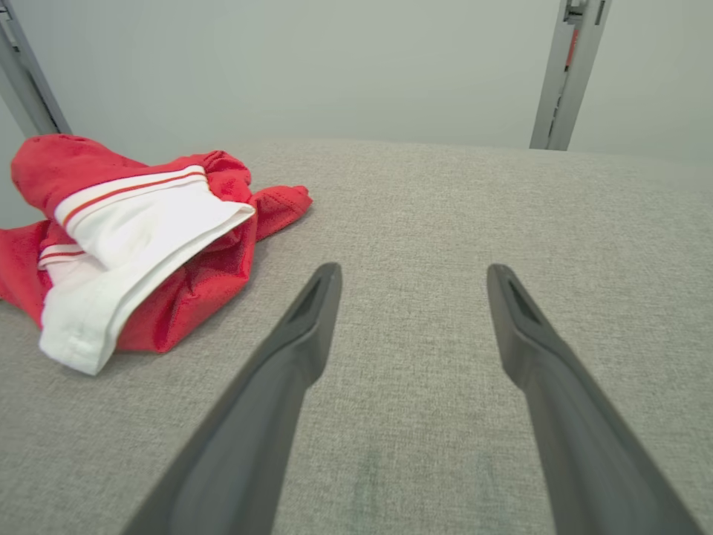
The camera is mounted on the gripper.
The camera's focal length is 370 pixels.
> am i right that the spot at pixel x=552, y=353 is further from camera than the spot at pixel x=390, y=346
(yes/no)
no
> the depth at the spot at pixel x=569, y=221? I need it in cm. Round it.
26
> How far is the spot at pixel x=215, y=120 to the spot at pixel x=79, y=128? I need it in cm. Round it.
31
